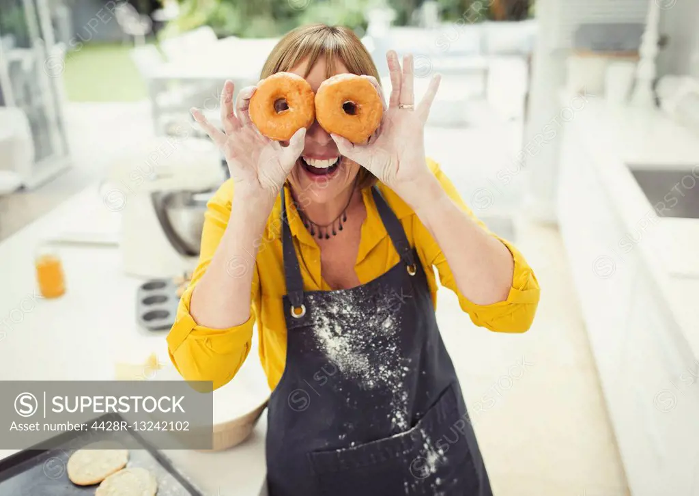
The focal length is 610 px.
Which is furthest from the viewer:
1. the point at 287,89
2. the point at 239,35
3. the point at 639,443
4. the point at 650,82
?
the point at 239,35

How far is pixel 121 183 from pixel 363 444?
1.04m

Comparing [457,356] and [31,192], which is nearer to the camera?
[457,356]

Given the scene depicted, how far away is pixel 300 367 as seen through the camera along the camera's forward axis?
3.72ft

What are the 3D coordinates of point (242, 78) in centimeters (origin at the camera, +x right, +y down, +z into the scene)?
(-90, -143, 515)

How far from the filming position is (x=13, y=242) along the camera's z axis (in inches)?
78.5

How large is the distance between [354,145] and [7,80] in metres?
4.86

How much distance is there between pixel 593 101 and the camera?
3324 millimetres

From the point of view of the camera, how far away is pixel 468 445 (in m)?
1.21

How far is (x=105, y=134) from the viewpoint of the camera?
6.73 metres

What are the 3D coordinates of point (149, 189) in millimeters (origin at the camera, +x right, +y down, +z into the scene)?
(-548, -160, 1677)

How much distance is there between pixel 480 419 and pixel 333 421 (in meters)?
1.37

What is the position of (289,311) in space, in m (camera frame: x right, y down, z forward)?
(-0.11, 0.12, 1.13)

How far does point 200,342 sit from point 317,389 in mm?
244

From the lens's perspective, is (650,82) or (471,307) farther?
(650,82)

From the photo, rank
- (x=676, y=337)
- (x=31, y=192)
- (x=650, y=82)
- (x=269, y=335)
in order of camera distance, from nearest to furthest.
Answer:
1. (x=269, y=335)
2. (x=676, y=337)
3. (x=650, y=82)
4. (x=31, y=192)

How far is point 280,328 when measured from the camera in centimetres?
116

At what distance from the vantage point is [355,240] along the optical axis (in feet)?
4.00

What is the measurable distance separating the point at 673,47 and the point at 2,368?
11.5 feet

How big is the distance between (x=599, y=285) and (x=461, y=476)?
1.54m

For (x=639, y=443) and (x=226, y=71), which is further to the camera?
(x=226, y=71)

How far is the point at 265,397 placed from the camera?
1229 millimetres

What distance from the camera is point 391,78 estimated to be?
100 cm
